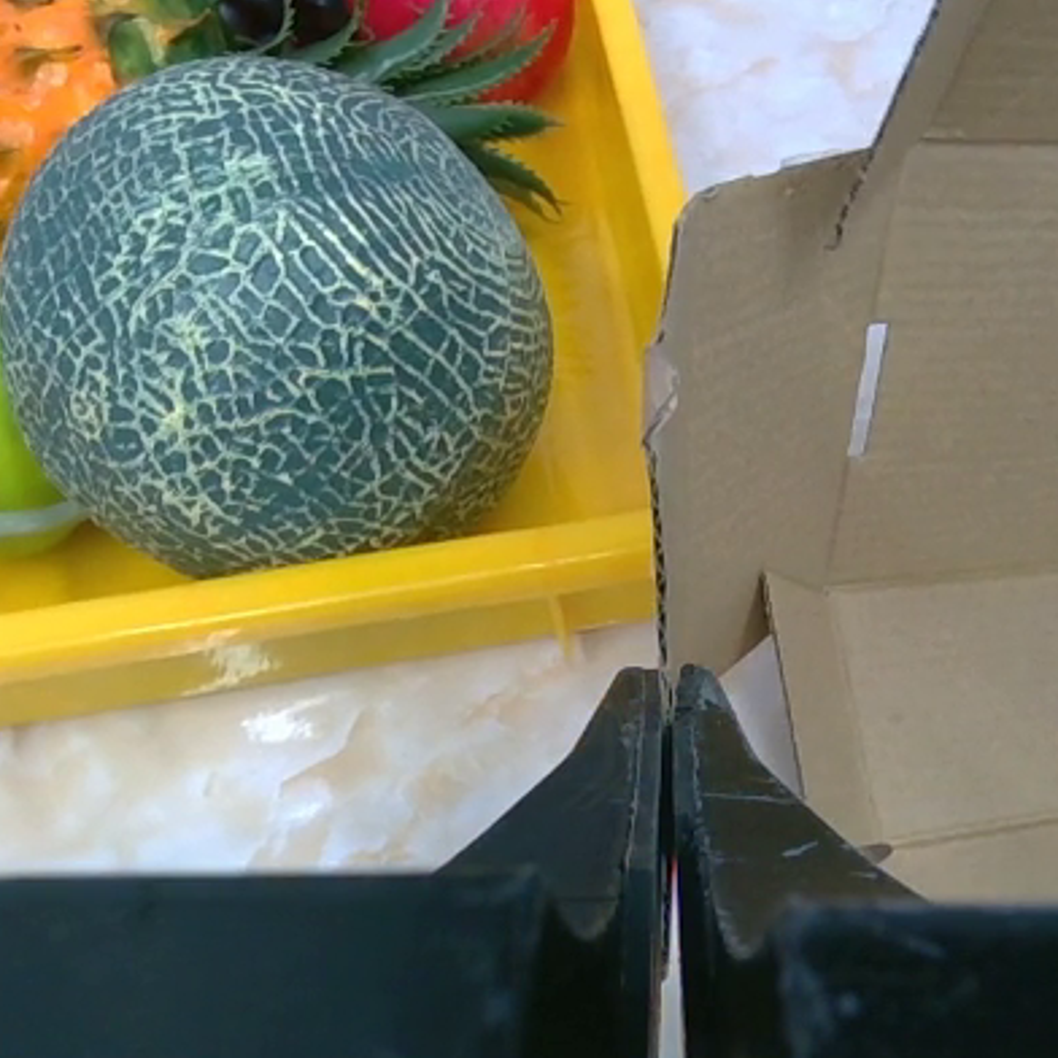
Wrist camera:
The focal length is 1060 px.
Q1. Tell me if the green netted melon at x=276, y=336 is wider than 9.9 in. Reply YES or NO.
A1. NO

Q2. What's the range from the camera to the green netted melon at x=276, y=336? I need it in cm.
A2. about 19 cm

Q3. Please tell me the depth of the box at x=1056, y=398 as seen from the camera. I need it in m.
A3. about 0.22 m

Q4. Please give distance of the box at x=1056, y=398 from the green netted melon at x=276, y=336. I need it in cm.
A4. about 16 cm

